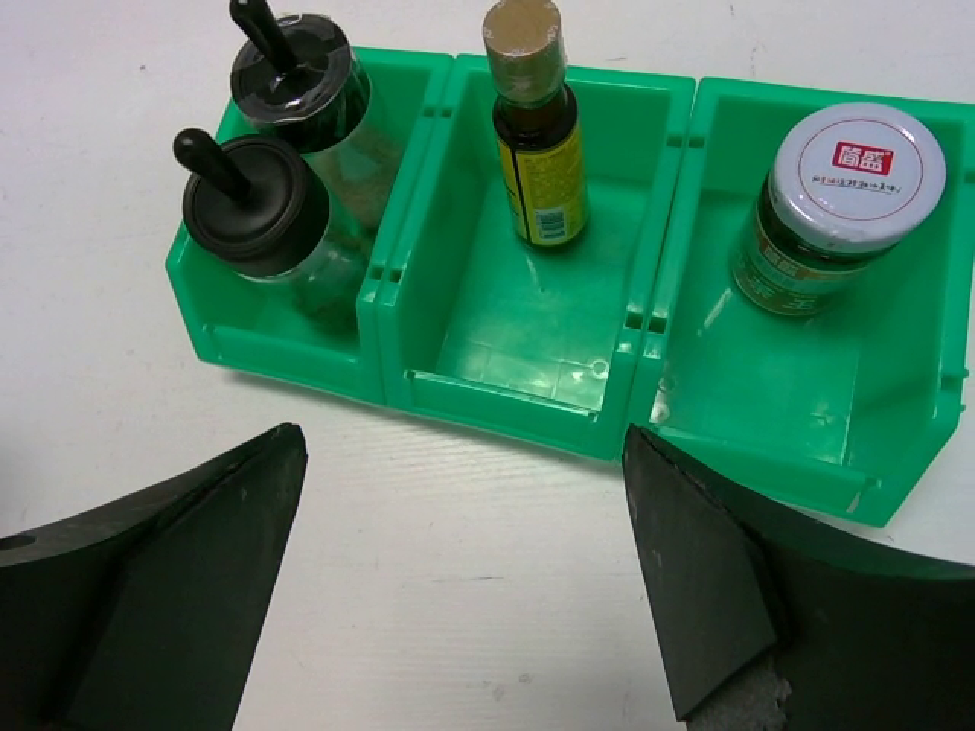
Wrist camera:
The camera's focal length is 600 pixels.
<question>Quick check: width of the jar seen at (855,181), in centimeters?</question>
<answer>5.7 centimeters.</answer>
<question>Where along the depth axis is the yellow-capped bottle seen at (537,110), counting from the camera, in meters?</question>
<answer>0.237 meters.</answer>
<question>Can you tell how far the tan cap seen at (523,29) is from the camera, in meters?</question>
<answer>0.208 meters.</answer>
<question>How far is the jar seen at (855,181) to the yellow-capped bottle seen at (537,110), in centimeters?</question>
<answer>12.7 centimeters.</answer>
